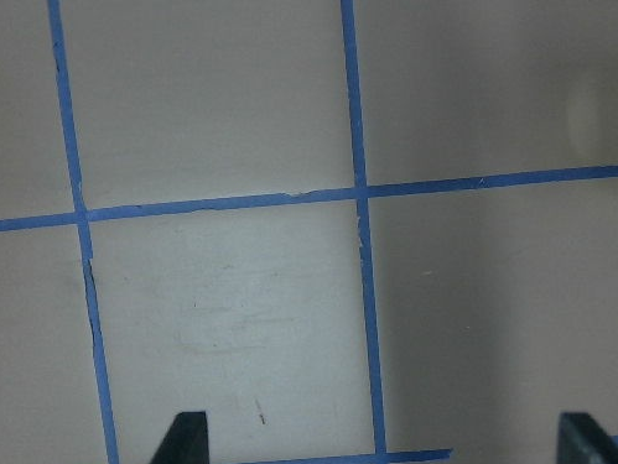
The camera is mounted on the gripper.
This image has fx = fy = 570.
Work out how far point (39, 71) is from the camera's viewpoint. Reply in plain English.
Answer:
About 19.0 inches.
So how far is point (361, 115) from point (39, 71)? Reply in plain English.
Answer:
roughly 10.6 inches
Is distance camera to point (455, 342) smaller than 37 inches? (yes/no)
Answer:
yes
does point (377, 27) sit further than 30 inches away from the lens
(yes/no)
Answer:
no
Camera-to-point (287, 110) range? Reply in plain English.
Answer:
Around 18.6 inches.
